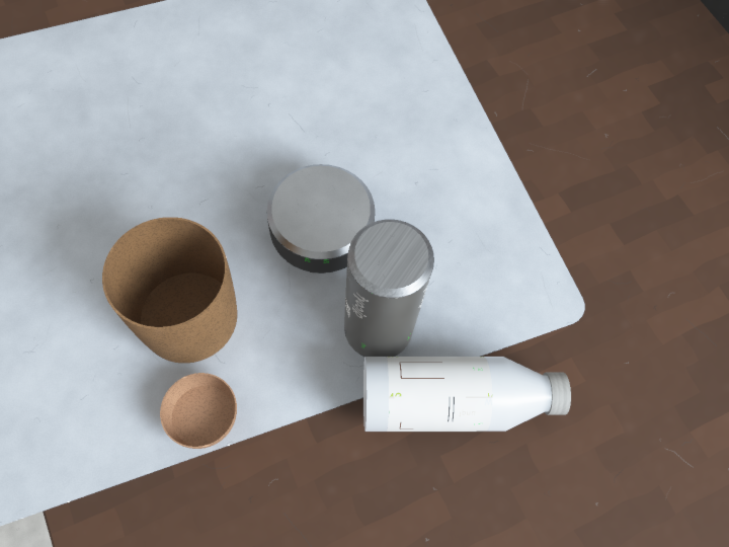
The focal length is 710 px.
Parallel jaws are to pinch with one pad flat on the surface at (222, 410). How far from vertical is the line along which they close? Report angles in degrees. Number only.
0
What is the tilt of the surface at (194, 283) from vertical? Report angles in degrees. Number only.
90
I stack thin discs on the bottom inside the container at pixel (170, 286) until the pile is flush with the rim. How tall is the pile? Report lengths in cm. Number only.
8
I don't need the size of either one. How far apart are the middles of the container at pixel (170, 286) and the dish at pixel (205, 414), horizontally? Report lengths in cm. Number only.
8
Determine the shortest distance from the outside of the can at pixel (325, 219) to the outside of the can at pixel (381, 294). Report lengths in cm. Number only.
3
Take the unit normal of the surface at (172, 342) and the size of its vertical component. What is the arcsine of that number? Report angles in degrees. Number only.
2
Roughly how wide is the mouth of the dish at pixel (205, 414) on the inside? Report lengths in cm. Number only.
5
